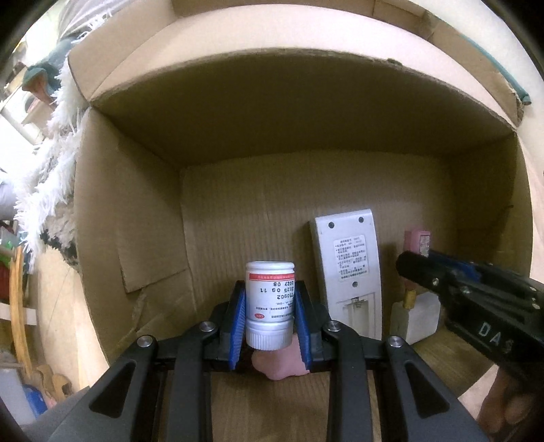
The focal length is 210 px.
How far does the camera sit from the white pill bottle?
about 99mm
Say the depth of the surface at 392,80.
about 59mm
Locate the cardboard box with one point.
129,221
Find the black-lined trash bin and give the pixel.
I'd need a view that shows the black-lined trash bin, and this one doesn't.
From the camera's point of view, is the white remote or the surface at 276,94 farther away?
the white remote
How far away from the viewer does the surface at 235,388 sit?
about 127mm
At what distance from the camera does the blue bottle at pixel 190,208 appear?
I can't find the blue bottle in this picture.
